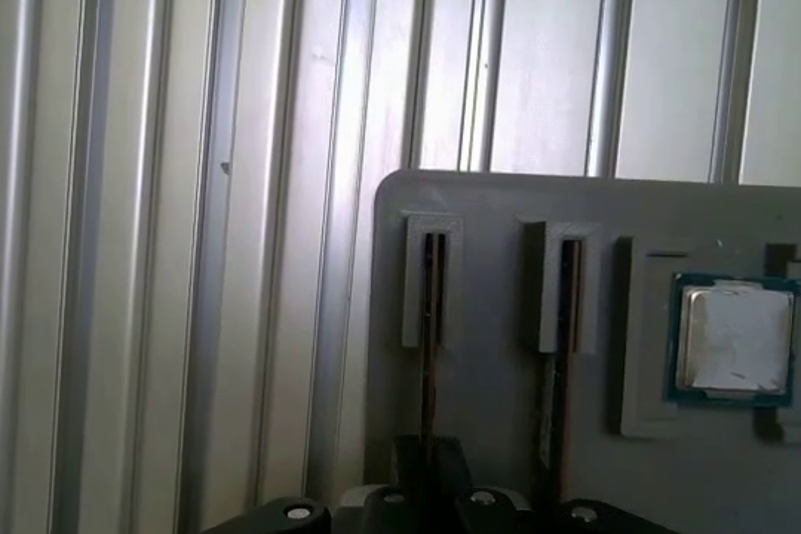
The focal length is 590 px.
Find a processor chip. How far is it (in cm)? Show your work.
Pixel: (730, 353)
Edges: (729, 403), (736, 277)
Apparent size = √((736 − 729)² + (403 − 277)²) = 126 px
Real size ≈ 3.6 cm
Distance = focal length × real size / apparent size = 590 × 3.6 / 126 = 16.9 cm
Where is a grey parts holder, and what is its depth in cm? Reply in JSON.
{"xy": [562, 264], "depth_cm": 16.2}
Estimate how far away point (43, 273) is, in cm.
17.9
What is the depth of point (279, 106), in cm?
17.9
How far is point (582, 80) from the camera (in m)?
0.180
